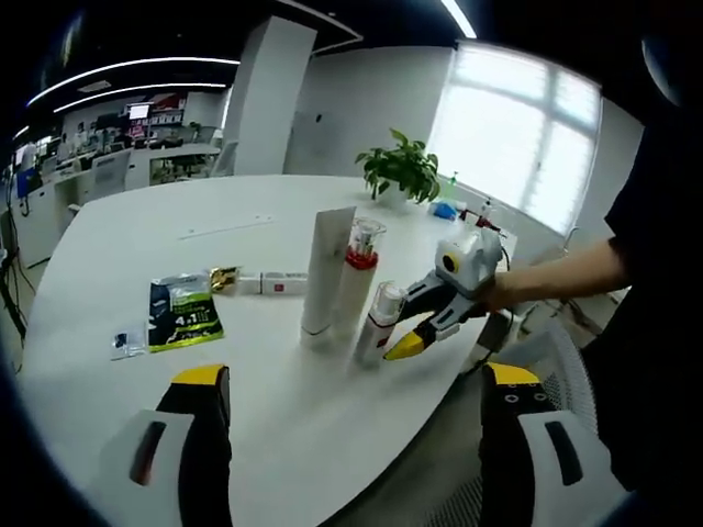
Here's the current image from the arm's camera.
What's the depth of the potted plant located at 401,170 in this frame? approx. 35.6 inches
How far is the green packet located at 183,313 from where the picture was taken? approx. 10.6 inches
What's the length of the vector from the small white box located at 275,283 to the green packet located at 183,313? approx. 6.2 inches
distance from the gold sachet located at 225,277 to the potted plant located at 401,170? approx. 31.5 inches
What distance separates the small white box located at 275,283 from the camera? approx. 14.1 inches
Depth estimate for the white tube located at 327,272, please. approx. 9.5 inches
